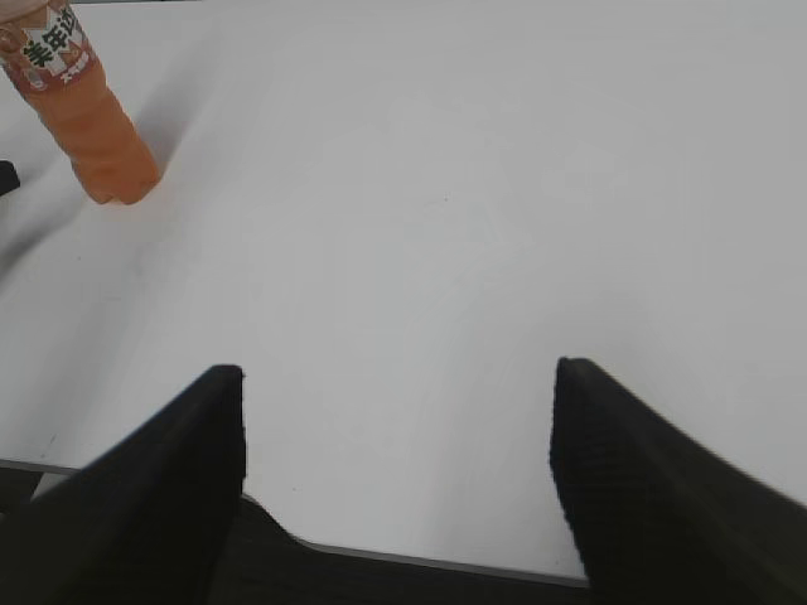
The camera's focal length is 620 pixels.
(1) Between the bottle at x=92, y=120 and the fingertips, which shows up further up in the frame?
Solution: In the frame, the bottle at x=92, y=120 appears further up.
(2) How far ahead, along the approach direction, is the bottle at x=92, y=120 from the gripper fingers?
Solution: Still 293 mm.
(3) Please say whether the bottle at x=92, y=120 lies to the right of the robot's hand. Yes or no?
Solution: no
